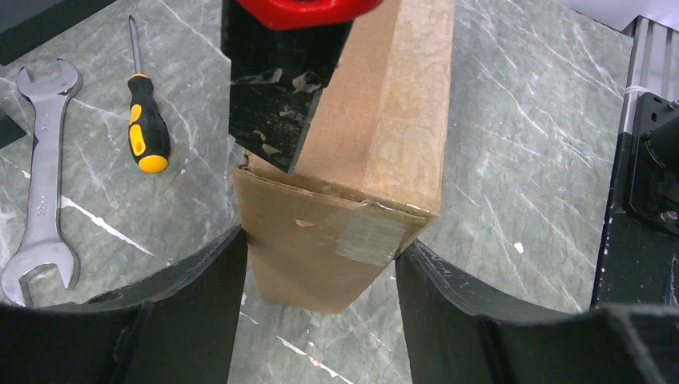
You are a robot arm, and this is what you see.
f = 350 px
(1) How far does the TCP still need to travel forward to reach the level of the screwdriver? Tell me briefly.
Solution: The screwdriver: 127 mm.
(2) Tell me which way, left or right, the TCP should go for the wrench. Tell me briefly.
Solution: Pretty sure it's left.
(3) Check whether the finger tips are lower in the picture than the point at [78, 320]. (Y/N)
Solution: N.
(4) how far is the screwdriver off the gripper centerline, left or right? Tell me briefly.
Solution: Estimate: 147 mm to the left.
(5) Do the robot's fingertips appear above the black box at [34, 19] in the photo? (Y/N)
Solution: N.
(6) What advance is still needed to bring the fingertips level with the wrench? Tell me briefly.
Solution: That'd be 38 mm.
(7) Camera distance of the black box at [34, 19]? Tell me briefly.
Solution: It's roughly 317 mm from the lens.
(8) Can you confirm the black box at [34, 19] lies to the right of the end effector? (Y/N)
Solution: N
